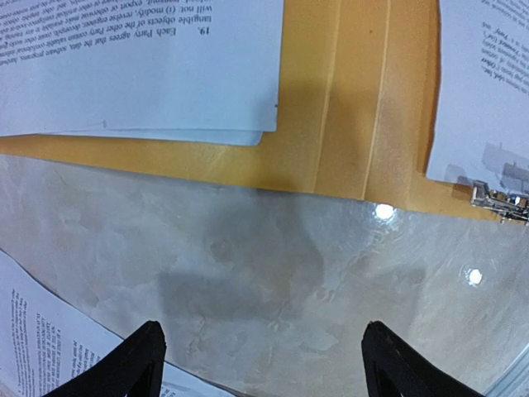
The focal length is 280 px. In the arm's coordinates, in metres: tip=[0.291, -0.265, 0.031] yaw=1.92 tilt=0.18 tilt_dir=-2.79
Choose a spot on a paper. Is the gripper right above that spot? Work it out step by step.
Paper: at (50, 342)
Going straight down, the gripper lands at: (263, 293)
Gap right in the image: about -0.145 m
Gap up in the image: about -0.058 m
Image right, in the arm's axes = (cos(yaw), sin(yaw)) = (cos(1.92), sin(1.92)) = (-0.342, 0.940)
Image up, in the arm's axes = (-sin(yaw), cos(yaw)) = (-0.940, -0.342)
Move = gap right * image right + gap up * image up = -0.145 * (-0.342, 0.940) + (-0.058) * (-0.940, -0.342) = (0.104, -0.116) m
New position = tip + move = (0.291, -0.265) + (0.104, -0.116) = (0.395, -0.381) m
Distance to move = sqrt(0.104^2 + (-0.116)^2) = 0.156 m
Lined up (within 0.02 m)? 0.156 >= 0.02, so no
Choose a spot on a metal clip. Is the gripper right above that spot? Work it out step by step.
Metal clip: at (502, 203)
Going straight down, the gripper lands at: (263, 293)
Gap right in the image: about 0.102 m
Gap up in the image: about 0.049 m
Image right, in the arm's axes = (cos(yaw), sin(yaw)) = (cos(1.92), sin(1.92)) = (-0.342, 0.940)
Image up, in the arm's axes = (-sin(yaw), cos(yaw)) = (-0.940, -0.342)
Move = gap right * image right + gap up * image up = 0.102 * (-0.342, 0.940) + 0.049 * (-0.940, -0.342) = (-0.081, 0.079) m
New position = tip + move = (0.291, -0.265) + (-0.081, 0.079) = (0.210, -0.186) m
Distance to move = sqrt((-0.081)^2 + 0.079^2) = 0.113 m
Lined up (within 0.02 m)? 0.113 >= 0.02, so no
